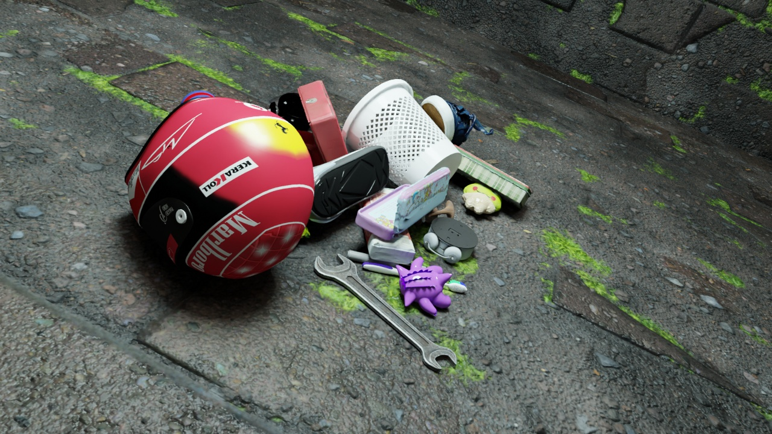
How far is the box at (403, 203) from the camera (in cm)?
97.0
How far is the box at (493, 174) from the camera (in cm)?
126.9
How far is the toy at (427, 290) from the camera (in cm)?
88.6
